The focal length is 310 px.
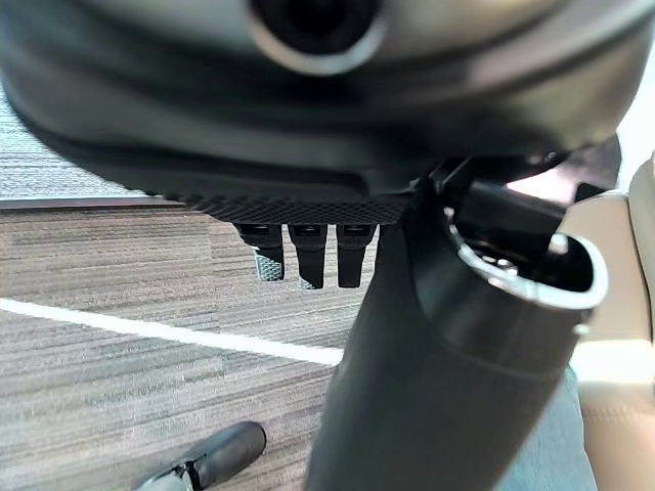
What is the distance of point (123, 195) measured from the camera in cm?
56.3

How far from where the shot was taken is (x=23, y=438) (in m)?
0.455

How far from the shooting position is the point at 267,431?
1.806ft

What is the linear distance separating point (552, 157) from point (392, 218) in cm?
4.0

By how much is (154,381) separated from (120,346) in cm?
8.1

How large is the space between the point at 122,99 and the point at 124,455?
63.5cm

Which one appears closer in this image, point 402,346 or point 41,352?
point 402,346

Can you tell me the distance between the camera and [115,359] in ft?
1.681

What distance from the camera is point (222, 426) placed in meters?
0.533

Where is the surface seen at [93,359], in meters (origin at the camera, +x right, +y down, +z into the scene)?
(-0.406, 0.166, 0.505)

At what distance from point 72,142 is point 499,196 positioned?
8.2cm

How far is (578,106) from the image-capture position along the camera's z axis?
0.051 m

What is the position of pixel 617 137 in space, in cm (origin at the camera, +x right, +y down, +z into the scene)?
(6.0, -2.6, 6.7)

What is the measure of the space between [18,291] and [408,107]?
0.701m

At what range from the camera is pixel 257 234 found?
12.8 cm

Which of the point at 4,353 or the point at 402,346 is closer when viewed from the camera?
the point at 402,346

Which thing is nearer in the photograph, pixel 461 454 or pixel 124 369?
pixel 461 454

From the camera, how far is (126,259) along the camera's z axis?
1.797 feet

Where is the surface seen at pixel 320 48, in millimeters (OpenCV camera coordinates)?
(-3, -30, 44)

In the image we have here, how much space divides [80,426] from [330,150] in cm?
65.2

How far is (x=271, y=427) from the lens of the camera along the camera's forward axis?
55.4 centimetres
